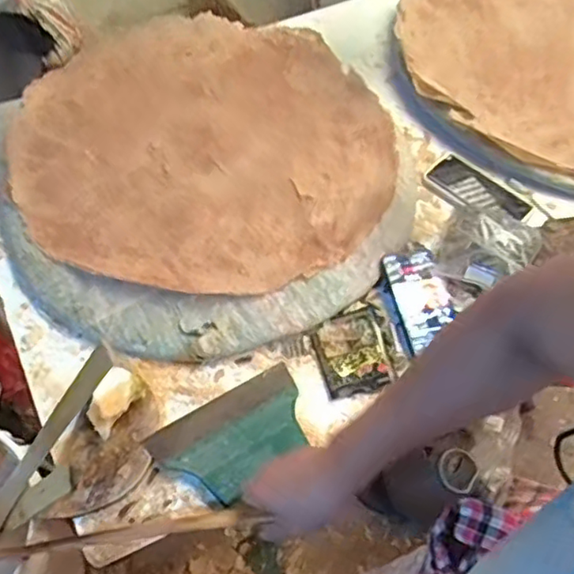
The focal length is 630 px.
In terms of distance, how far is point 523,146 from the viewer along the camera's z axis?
0.991 meters

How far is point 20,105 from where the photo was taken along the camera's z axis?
1028 mm

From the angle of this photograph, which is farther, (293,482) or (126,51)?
(126,51)

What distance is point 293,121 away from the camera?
3.531ft

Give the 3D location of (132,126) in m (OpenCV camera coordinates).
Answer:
(-0.254, -0.263, 1.036)

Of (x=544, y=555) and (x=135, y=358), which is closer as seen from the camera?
(x=544, y=555)

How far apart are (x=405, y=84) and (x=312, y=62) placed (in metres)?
0.168

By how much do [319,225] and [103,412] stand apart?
40.3 cm

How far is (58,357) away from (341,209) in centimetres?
45.0

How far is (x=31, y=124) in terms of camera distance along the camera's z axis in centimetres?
100.5

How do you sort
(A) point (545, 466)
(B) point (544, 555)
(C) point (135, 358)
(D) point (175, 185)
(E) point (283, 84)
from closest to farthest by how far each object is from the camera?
(B) point (544, 555) < (C) point (135, 358) < (D) point (175, 185) < (E) point (283, 84) < (A) point (545, 466)

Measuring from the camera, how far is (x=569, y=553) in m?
0.254

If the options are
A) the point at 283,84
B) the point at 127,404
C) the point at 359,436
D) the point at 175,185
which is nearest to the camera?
the point at 359,436

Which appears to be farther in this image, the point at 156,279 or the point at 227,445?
the point at 156,279

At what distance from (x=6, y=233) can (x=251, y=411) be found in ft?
1.506

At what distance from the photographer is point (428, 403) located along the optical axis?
18.80 inches

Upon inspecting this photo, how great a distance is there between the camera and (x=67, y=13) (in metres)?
1.990

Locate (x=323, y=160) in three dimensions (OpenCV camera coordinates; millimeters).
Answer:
(58, -202, 1007)

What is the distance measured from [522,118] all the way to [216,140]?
1.632 feet

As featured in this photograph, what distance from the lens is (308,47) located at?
1133 millimetres

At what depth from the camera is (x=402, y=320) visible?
849 millimetres

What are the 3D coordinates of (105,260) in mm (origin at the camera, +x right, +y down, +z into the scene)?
(-253, -37, 871)

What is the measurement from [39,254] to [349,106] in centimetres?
55.4
